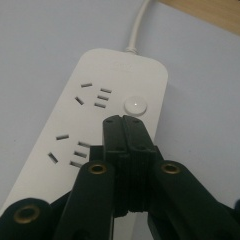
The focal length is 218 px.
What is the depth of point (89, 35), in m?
0.22
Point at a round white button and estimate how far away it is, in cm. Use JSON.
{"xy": [135, 105], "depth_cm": 14.1}
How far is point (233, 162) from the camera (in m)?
0.15
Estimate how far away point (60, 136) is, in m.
0.13
